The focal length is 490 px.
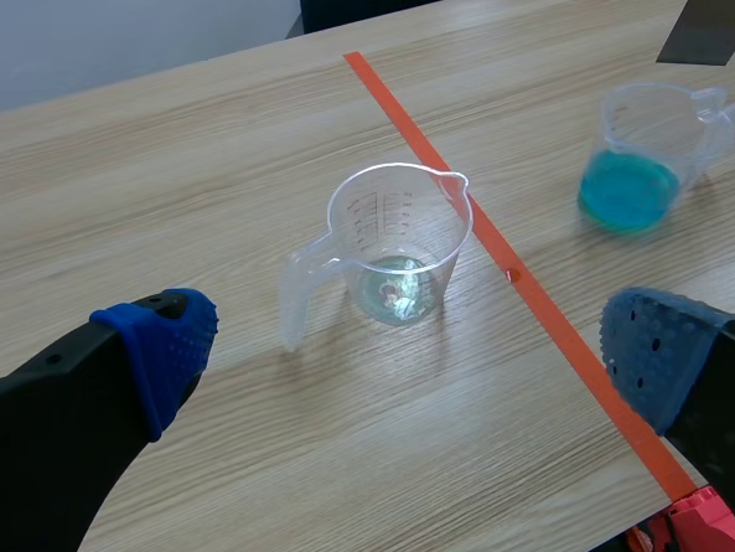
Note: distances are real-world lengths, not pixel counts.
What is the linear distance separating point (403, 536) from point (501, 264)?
0.217 meters

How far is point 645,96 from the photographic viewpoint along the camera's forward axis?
39.3cm

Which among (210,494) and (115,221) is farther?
(115,221)

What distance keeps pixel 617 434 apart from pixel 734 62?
482mm

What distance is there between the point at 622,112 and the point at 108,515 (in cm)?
48.1

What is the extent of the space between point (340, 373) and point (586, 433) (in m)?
0.171

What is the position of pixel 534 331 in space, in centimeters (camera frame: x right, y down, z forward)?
(12.5, 4.2, 36.2)

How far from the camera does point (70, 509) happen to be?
7.3 cm

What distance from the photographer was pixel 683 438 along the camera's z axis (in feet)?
0.284

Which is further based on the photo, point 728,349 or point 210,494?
point 210,494

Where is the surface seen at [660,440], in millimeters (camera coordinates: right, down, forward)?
(192, 108, 313)

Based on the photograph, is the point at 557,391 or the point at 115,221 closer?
the point at 557,391

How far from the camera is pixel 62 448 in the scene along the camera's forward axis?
7.1cm

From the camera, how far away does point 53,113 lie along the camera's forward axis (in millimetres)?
524

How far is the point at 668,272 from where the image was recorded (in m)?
0.388

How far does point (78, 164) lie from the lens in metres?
0.478

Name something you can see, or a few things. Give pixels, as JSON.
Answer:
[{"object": "clear beaker", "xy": [398, 236]}, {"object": "blue beaker", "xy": [642, 149]}]

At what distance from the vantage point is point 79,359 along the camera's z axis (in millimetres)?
75
